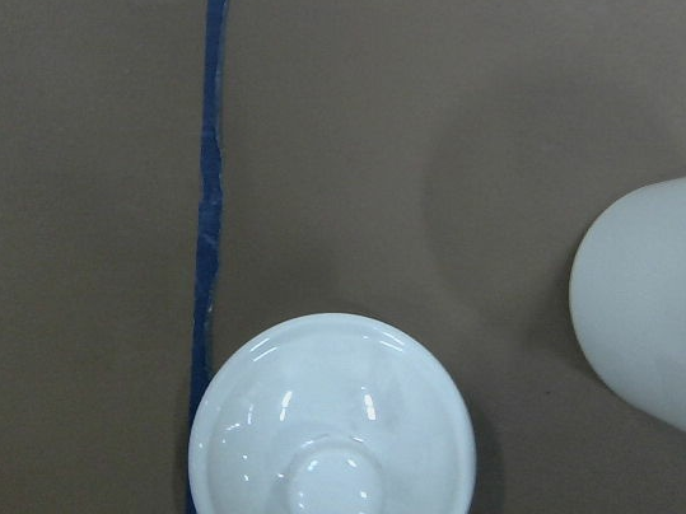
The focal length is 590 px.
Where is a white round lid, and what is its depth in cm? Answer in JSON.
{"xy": [331, 417], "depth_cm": 21.1}
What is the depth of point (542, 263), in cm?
24.6
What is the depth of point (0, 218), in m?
0.237
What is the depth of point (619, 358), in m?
0.207
